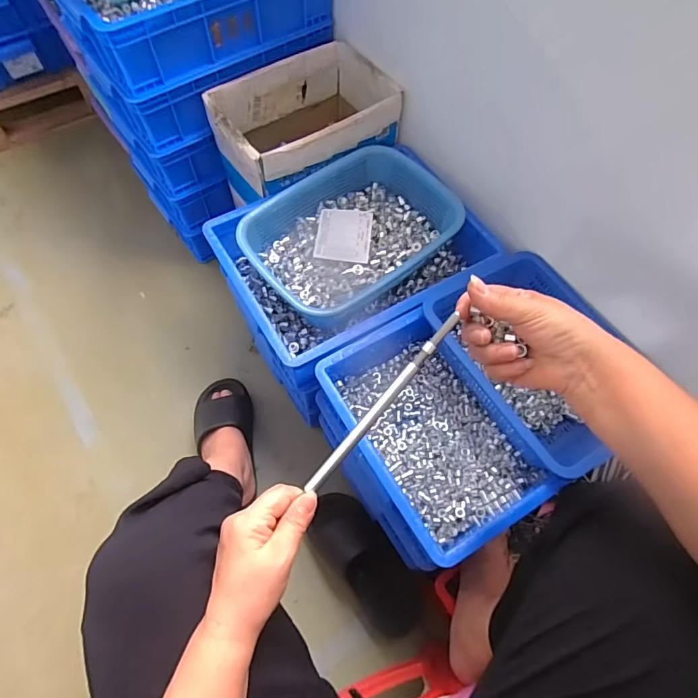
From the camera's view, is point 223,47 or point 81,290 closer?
point 223,47

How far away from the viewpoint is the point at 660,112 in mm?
495

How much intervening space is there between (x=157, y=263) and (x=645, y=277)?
1.01 meters

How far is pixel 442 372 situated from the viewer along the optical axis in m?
0.71

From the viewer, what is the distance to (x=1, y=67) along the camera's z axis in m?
1.13

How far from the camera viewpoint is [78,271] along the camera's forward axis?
1.07 meters

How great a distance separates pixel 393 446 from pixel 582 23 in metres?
0.58

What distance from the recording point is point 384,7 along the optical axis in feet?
2.38

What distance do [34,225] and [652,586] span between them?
1.39 m

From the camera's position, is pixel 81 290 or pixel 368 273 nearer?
pixel 368 273

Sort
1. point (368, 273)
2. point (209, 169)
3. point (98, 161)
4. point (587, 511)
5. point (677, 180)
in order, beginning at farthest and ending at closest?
point (98, 161) → point (209, 169) → point (368, 273) → point (677, 180) → point (587, 511)

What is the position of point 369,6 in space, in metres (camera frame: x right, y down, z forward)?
(0.035, -0.581, 0.753)

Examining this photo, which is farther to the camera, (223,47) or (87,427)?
(87,427)

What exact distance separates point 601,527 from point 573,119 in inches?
19.88

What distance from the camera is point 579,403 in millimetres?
358

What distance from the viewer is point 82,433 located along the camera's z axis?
0.88 m

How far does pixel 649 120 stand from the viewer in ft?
1.67

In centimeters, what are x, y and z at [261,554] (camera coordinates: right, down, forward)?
(-6.9, 16.2, 35.1)

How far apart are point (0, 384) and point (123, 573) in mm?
777

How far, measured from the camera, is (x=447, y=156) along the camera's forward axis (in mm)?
780

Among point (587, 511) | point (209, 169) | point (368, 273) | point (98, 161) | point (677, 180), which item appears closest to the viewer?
point (587, 511)

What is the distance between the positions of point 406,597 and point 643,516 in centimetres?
49.1

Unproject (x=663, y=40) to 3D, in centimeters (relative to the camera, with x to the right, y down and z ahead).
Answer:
(32.3, -31.7, 45.6)
